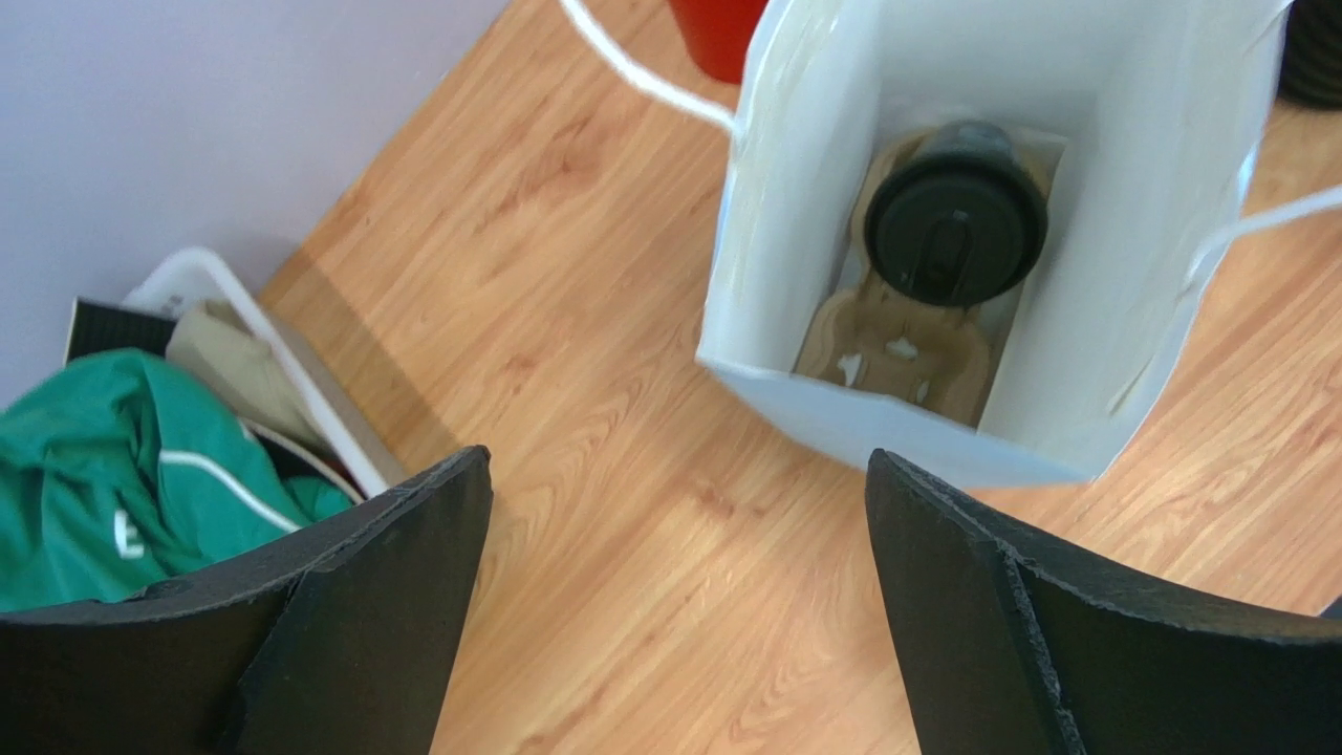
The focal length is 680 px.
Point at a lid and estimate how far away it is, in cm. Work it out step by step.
Pixel: (957, 216)
Opposite edges: (866, 229), (1045, 229)
Size in pixels = 1045 - 866 = 179 px
True size ≈ 8.7 cm
Distance = focal length * true size / size in pixels = 680 * 8.7 / 179 = 33.1 cm
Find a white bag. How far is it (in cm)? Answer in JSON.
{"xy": [1139, 77], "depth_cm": 28.3}
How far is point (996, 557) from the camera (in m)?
0.088
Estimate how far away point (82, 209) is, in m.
0.454
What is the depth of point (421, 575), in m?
0.109
